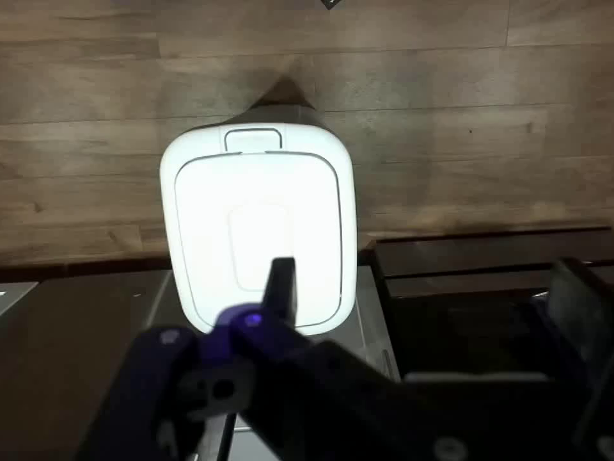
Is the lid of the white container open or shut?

It is shut.

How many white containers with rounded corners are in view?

Just one.

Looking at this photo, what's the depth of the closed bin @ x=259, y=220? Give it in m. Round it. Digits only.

0.8

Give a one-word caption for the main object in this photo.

Bin

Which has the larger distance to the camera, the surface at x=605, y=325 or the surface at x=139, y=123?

surface at x=139, y=123

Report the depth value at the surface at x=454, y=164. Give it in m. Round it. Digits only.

1.3

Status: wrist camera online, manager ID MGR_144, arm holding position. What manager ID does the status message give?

The manager ID is MGR_144.

